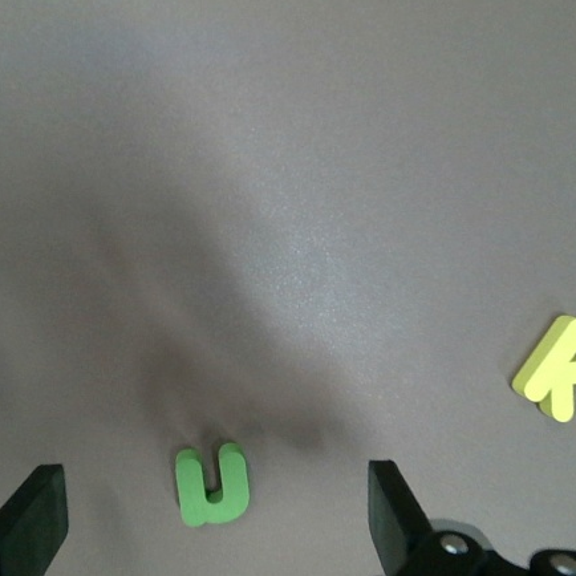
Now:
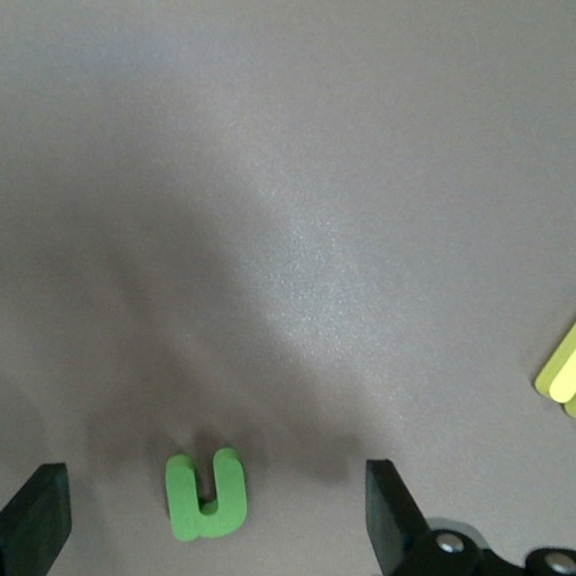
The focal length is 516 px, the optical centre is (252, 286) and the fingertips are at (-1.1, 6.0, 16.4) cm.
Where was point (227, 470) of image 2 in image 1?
[231, 464]
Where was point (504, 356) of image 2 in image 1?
[484, 359]
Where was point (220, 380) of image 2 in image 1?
[223, 379]
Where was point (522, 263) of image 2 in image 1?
[501, 274]
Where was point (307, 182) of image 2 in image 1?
[299, 186]
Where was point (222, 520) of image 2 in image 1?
[226, 508]
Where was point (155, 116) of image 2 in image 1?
[150, 111]
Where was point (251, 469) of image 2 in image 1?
[253, 462]
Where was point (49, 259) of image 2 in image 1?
[49, 250]
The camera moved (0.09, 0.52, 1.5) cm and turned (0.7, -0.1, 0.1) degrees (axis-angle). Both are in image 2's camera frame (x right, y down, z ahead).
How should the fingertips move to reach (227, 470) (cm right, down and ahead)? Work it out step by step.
In image 1: (231, 464)
Lens distortion: small
Without the rotation = (231, 464) rotated by (-0.7, 0.1, -0.1) degrees = (232, 471)
Disparity in x = 232 - 227 = 5 px, too small to triangulate
Estimated depth ≈ 15.1 cm
Right of the camera = (x - centre x) * depth / focal length = (227 - 252) * 15.1 / 516 = -0.7 cm
Down from the camera = (y - centre y) * depth / focal length = (470 - 286) * 15.1 / 516 = 5.4 cm
Offset = (right, down, depth) - fingertips = (-0.7, 5.4, 15.1) - (-1.1, 6.0, 16.4) = (0.4, -0.6, -1.3) cm
Between the fingers? yes
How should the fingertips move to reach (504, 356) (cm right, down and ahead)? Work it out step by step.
In image 1: (484, 359)
Lens distortion: small
Without the rotation = (484, 359) rotated by (-0.7, 0.1, -0.1) degrees = (486, 365)
Disparity in x = 486 - 504 = -18 px
Pixels from centre = 486 - 252 = 234 px
Depth = (focal length * move right - pixels from centre * move ahead) / disparity = (516 * 0.09 - 234 * 1.5) / (-18) = (46.44 - 351) / (-18) = -304.56 / (-18) = 16.9 cm
Right of the camera = (x - centre x) * depth / focal length = (504 - 252) * 16.9 / 516 = 8.3 cm
Down from the camera = (y - centre y) * depth / focal length = (356 - 286) * 16.9 / 516 = 2.3 cm
Offset = (right, down, depth) - fingertips = (8.3, 2.3, 16.9) - (-1.1, 6.0, 16.4) = (9.4, -3.7, 0.5) cm
Between the fingers? no
